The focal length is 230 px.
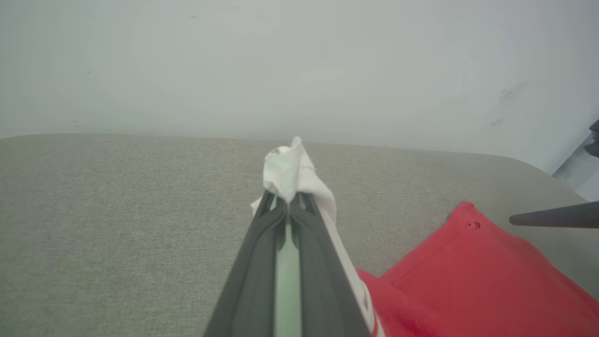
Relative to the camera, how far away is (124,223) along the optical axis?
22.5 centimetres

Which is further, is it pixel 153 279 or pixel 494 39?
pixel 494 39

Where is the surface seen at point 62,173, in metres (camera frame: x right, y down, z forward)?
(-0.286, 0.006, 0.270)

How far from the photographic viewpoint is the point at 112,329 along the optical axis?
15.7 cm

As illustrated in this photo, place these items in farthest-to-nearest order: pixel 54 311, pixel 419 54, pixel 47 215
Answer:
pixel 419 54 > pixel 47 215 > pixel 54 311

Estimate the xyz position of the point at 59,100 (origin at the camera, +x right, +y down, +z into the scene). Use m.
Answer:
(-0.504, -0.142, 0.461)

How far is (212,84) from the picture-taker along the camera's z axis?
0.49 m

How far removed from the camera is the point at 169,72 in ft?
1.52

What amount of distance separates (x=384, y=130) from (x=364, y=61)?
20.3 centimetres

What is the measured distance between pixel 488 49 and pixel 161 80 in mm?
764

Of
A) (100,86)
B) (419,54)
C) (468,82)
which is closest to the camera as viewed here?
(100,86)

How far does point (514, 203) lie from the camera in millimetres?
357

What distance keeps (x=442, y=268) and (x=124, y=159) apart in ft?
1.34

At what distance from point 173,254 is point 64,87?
1.640 feet

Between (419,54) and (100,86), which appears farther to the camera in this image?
(419,54)

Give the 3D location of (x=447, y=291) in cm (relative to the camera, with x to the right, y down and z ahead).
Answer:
(14.0, 11.6, 21.9)

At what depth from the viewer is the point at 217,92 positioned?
503 millimetres

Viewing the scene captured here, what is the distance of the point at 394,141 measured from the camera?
2.193 ft

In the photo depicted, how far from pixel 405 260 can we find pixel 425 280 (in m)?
0.02

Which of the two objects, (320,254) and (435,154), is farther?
(435,154)

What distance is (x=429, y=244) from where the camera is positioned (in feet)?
0.85

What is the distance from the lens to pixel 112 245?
204 mm

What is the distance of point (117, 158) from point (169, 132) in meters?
0.24
